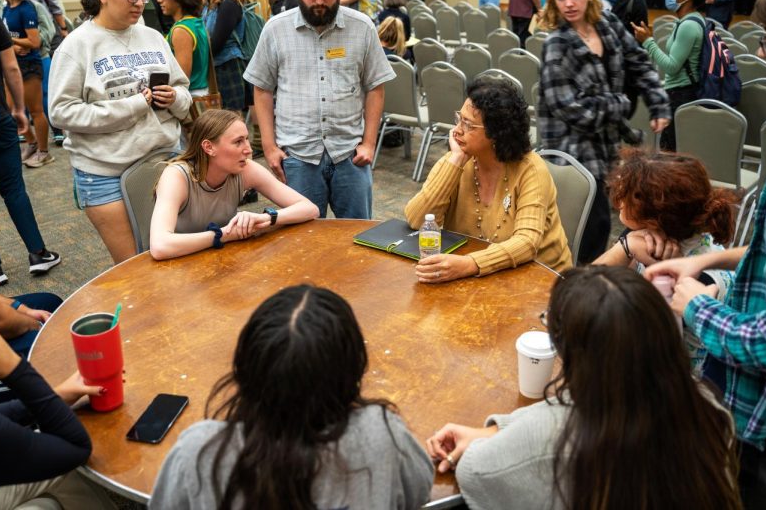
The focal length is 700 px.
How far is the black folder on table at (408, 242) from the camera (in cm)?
238.7
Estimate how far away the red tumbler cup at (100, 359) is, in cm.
148.1
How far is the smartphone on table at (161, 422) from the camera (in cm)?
147.5
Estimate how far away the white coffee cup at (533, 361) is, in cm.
152.6
